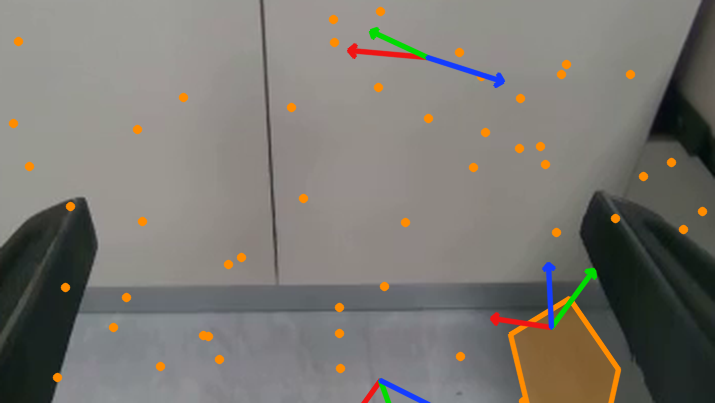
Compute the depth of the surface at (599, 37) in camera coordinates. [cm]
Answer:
It's roughly 70.6 centimeters from the lens.
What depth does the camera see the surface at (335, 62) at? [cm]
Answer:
About 69.7 centimeters from the camera.
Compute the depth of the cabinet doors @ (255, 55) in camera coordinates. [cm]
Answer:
About 68.3 centimeters.
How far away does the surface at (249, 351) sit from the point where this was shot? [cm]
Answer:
The depth is 96.8 centimeters.
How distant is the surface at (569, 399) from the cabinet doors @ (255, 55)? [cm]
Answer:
The distance is about 63.0 centimeters.
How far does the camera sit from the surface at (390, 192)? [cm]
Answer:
It's roughly 81.6 centimeters from the lens.
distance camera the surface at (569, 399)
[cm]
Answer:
About 92.7 centimeters from the camera.
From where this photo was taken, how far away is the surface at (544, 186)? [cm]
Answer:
I'd say 83.0 centimeters.
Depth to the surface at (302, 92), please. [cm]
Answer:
About 71.7 centimeters from the camera.
